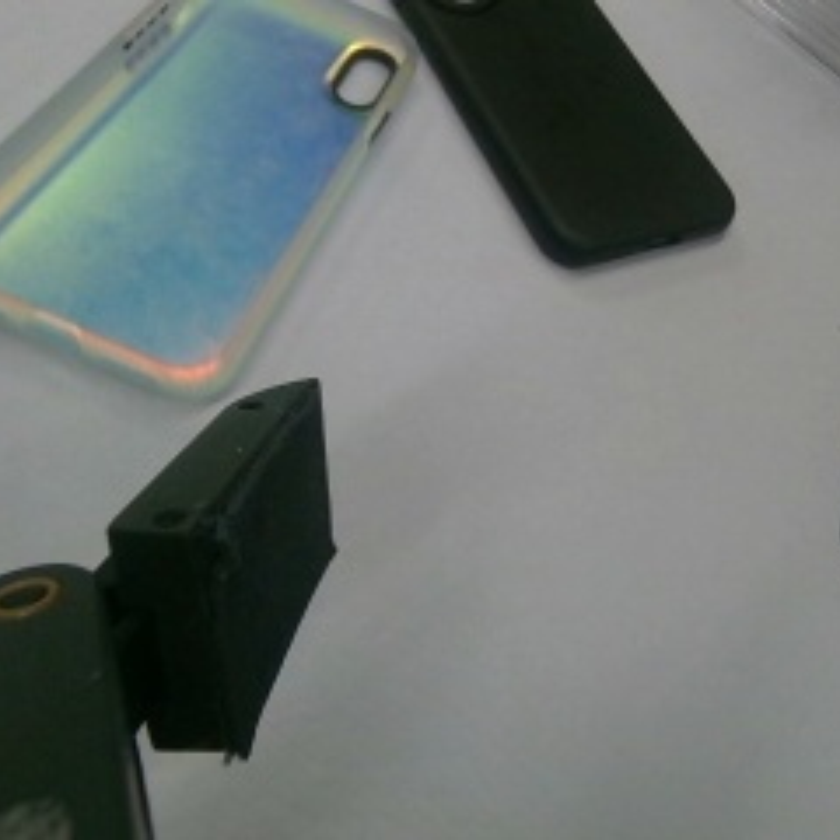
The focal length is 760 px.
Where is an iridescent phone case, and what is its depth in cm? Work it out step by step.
Pixel: (162, 187)
Endpoints: (56, 93), (316, 246)
Size in the image = sqrt((316 - 56)^2 + (246 - 93)^2) = 302 px
Actual size: about 8.1 cm
Distance from the camera = focal length * actual size / size in the image = 760 * 8.1 / 302 = 20.4 cm
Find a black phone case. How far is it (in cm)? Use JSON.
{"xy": [575, 113], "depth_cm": 25.2}
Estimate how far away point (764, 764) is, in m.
0.180
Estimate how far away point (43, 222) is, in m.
0.186
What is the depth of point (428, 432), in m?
0.192
